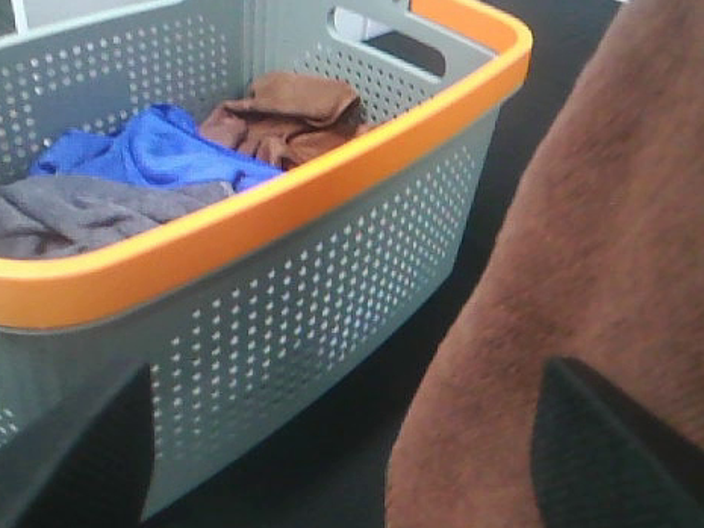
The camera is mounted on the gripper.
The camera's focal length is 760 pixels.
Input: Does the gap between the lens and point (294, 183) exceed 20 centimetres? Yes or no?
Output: yes
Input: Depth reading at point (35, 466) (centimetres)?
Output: 8.7 centimetres
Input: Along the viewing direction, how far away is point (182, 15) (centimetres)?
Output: 53.0 centimetres
